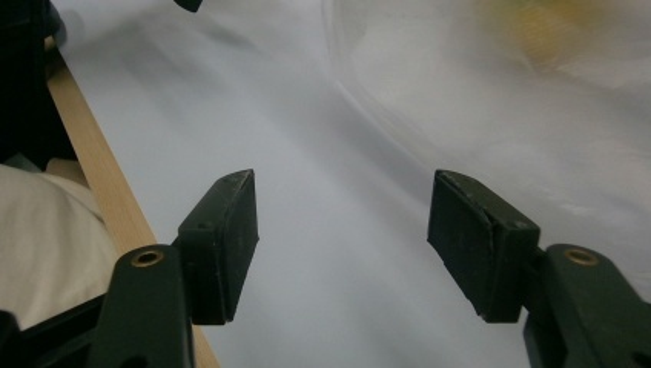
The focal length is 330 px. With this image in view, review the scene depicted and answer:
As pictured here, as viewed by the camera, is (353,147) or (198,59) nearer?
(353,147)

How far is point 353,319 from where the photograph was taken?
6.32 inches

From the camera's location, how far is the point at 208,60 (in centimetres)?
29.8

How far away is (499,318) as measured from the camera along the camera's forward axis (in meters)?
0.08

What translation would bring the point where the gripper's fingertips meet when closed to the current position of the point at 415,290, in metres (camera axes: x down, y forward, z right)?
(0.045, 0.049, 0.035)

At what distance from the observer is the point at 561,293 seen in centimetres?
6.1

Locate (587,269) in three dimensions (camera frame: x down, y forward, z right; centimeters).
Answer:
(1.7, 6.5, 5.1)

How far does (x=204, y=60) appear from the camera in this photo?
0.30 m

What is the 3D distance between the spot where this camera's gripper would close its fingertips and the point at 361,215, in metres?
0.08

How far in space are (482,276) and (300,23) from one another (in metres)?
0.28

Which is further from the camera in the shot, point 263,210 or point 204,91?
point 204,91

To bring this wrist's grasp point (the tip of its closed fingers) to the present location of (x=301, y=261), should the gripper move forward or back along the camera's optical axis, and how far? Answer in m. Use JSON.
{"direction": "forward", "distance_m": 0.069}

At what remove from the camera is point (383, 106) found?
226mm

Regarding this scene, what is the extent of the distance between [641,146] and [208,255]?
219 millimetres

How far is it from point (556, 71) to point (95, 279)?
1.045ft

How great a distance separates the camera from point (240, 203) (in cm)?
8.5

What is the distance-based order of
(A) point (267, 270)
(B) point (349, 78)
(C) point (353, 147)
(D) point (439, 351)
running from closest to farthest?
(D) point (439, 351) → (A) point (267, 270) → (C) point (353, 147) → (B) point (349, 78)

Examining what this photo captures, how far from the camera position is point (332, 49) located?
268 millimetres

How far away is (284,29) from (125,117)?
158mm

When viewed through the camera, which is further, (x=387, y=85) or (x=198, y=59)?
(x=198, y=59)

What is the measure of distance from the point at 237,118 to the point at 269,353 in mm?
163

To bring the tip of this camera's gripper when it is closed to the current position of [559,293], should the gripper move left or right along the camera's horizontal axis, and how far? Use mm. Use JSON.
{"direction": "right", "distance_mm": 35}

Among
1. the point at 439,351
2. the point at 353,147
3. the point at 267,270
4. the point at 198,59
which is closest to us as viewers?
the point at 439,351

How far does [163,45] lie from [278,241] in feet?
0.84

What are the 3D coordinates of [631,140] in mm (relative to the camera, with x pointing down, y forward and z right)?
(-23, 177, 164)

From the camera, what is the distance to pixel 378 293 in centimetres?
16.4

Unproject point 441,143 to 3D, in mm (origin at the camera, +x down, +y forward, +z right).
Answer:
(-24, 202, 71)
